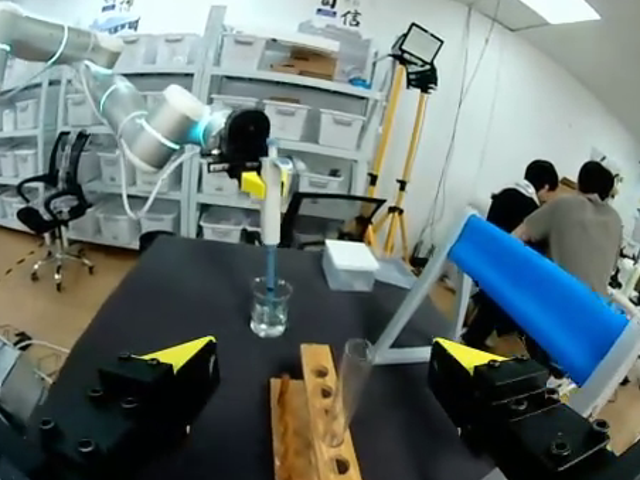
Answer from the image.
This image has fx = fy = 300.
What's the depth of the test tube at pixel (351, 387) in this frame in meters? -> 0.19
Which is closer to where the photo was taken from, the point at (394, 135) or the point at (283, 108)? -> point at (283, 108)
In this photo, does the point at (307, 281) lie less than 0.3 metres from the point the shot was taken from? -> no
